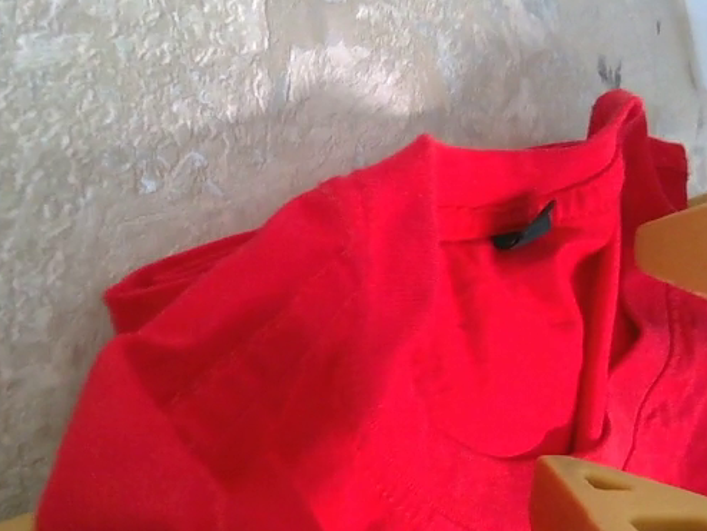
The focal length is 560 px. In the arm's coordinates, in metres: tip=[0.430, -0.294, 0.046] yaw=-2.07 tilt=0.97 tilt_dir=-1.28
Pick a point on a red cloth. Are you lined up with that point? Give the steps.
Red cloth: pixel (328, 394)
Going straight down, the gripper lands at: (315, 473)
Gap right in the picture: about 0.001 m
Gap up in the picture: about 0.014 m
Picture right, in the arm's axes = (cos(yaw), sin(yaw)) = (cos(-2.07), sin(-2.07)) = (-0.479, -0.878)
Picture up, in the arm's axes = (-sin(yaw), cos(yaw)) = (0.878, -0.479)
Move = gap right * picture right + gap up * picture up = 0.001 * (-0.479, -0.878) + 0.014 * (0.878, -0.479) = (0.012, -0.008) m
Goal = tip + move = (0.430, -0.294) + (0.012, -0.008) = (0.442, -0.302) m
Length of the move = sqrt(0.012^2 + (-0.008)^2) = 0.014 m
Lined up (within 0.02 m)? 0.014 < 0.02, so yes
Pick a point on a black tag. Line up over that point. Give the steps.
Black tag: pixel (505, 241)
Going straight down, the gripper lands at: (315, 473)
Gap right in the picture: about 0.061 m
Gap up in the picture: about 0.054 m
Picture right, in the arm's axes = (cos(yaw), sin(yaw)) = (cos(-2.07), sin(-2.07)) = (-0.479, -0.878)
Picture up, in the arm's axes = (-sin(yaw), cos(yaw)) = (0.878, -0.479)
Move = gap right * picture right + gap up * picture up = 0.061 * (-0.479, -0.878) + 0.054 * (0.878, -0.479) = (0.018, -0.079) m
Goal = tip + move = (0.430, -0.294) + (0.018, -0.079) = (0.448, -0.373) m
Length of the move = sqrt(0.018^2 + (-0.079)^2) = 0.081 m
Already lined up (within 0.02 m)? 0.081 >= 0.02, so no
